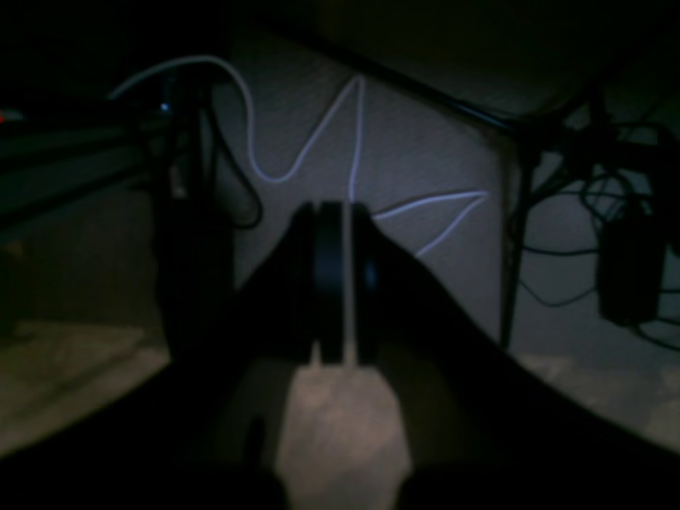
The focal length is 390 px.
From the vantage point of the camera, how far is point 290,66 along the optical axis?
0.543m

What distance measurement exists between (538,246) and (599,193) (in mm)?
125

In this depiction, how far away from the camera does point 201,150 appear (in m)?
0.572

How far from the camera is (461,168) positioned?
2.003 ft

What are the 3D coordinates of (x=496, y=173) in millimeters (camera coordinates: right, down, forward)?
(249, -129, 617)

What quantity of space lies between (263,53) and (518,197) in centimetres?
44.6

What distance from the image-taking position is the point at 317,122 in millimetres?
572

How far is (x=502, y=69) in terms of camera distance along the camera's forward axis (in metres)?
0.562

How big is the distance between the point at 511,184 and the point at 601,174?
14.2cm

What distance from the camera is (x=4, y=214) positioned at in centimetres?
22.4

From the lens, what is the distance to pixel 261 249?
25.02 inches

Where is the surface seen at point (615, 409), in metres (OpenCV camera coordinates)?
(0.560, 0.314, 0.779)

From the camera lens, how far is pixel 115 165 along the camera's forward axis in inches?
13.67

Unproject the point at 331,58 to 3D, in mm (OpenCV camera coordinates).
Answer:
(-11, -275, 543)

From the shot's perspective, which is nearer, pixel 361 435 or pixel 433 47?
pixel 433 47

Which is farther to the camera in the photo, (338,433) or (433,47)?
(338,433)

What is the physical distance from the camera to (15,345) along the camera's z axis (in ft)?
2.140

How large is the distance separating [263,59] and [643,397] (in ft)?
3.085

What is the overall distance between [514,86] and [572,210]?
22.3 cm

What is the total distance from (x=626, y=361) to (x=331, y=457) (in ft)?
1.990
